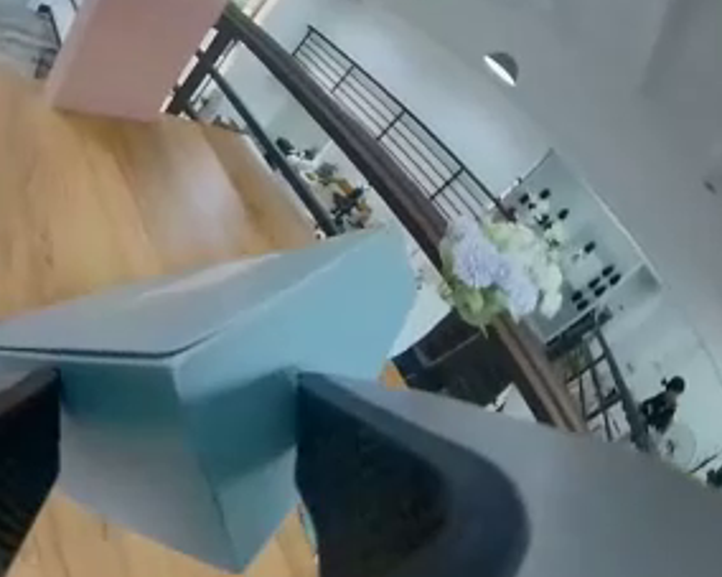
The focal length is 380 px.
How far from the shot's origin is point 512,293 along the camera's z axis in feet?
1.709

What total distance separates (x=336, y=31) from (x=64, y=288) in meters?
8.299

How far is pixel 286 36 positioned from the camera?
6.945 metres

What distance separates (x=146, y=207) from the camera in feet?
1.715

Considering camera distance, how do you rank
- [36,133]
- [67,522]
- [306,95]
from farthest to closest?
[306,95]
[36,133]
[67,522]

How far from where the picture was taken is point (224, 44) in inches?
45.46

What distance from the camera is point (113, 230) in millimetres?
444

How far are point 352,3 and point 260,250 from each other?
322.43 inches

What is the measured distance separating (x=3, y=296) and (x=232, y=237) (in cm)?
42.1

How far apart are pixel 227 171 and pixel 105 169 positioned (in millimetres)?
326

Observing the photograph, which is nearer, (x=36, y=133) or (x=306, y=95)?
(x=36, y=133)

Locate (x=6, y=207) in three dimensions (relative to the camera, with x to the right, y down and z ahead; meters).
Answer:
(-0.406, -0.076, 0.314)

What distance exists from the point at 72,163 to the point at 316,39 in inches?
325.29

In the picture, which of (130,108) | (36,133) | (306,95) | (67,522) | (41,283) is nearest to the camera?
(67,522)

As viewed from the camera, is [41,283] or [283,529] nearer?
[41,283]

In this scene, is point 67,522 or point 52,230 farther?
point 52,230

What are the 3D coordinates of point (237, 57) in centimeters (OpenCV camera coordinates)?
(-203.1, -432.5, 615.7)

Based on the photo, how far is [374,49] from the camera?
675.9 cm

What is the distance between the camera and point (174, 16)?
1.557 feet

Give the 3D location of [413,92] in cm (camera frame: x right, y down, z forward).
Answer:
(113.1, -337.1, 669.2)

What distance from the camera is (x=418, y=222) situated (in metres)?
0.925

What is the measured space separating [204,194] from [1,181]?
15.11 inches

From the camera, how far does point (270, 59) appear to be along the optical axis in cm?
105.1
